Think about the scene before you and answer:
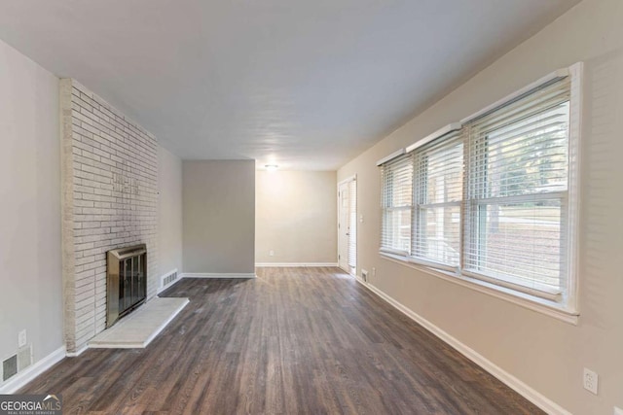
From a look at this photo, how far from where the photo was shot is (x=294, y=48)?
2154 millimetres

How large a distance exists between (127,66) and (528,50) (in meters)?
2.96

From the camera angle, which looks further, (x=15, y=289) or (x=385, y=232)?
(x=385, y=232)

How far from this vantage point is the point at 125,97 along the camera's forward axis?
10.2ft

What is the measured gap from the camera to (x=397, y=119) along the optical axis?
375cm

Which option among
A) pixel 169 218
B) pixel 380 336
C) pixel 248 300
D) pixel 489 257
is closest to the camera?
pixel 489 257

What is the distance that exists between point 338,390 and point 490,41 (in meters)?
2.66

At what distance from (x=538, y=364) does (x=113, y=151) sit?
4310 mm

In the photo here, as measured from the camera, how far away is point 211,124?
3.94 m

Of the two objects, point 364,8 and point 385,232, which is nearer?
point 364,8

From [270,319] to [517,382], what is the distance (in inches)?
100

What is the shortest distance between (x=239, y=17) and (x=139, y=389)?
261cm

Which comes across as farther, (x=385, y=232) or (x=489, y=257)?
(x=385, y=232)

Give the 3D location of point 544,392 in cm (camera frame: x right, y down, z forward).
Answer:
(148, 118, 196)

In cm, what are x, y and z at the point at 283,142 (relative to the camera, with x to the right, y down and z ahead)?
(-43, -102, 481)

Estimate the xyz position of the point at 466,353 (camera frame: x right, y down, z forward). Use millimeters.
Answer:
(1365, 1284, 2705)

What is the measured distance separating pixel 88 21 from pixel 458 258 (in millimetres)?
3353

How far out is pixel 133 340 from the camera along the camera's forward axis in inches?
118

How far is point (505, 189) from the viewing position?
7.64ft

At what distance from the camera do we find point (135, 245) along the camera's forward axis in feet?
12.8

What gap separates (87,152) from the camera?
2.94 metres

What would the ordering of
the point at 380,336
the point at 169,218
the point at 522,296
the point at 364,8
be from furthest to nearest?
the point at 169,218
the point at 380,336
the point at 522,296
the point at 364,8

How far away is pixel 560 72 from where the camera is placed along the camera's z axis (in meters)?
1.81
